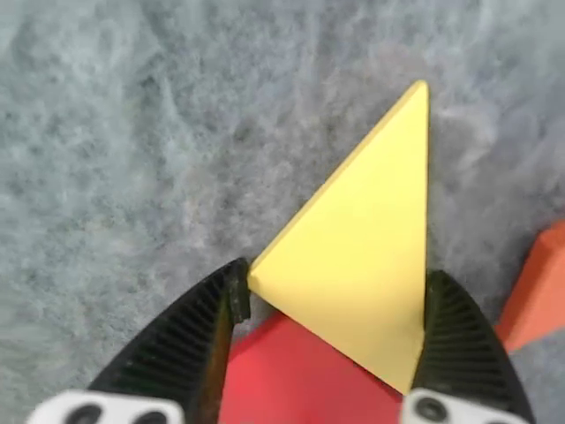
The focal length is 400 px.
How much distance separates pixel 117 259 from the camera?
0.438ft

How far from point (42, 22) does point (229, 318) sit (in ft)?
0.300

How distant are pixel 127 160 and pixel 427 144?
0.281 feet

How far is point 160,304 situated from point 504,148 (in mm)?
119

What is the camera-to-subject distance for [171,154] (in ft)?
0.383

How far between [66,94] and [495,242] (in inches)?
5.21

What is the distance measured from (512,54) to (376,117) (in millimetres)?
35

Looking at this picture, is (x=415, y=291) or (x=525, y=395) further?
(x=415, y=291)

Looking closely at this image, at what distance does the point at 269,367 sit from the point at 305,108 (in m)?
0.094

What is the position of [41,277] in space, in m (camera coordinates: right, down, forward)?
(-0.082, 0.024, 0.138)

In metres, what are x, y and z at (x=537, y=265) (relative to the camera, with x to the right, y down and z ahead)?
(0.076, 0.017, 0.119)

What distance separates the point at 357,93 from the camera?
107 mm

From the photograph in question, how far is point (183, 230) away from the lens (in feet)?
0.421

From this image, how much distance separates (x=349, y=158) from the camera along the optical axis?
11.2 centimetres

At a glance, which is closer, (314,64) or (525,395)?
(525,395)

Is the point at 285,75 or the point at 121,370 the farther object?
the point at 285,75

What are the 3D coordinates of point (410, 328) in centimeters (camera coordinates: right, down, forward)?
(3.9, 3.6, 12.0)

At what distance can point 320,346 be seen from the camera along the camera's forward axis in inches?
5.59

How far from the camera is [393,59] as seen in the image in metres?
0.103

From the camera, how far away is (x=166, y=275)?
136 millimetres

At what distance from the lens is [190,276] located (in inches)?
5.35
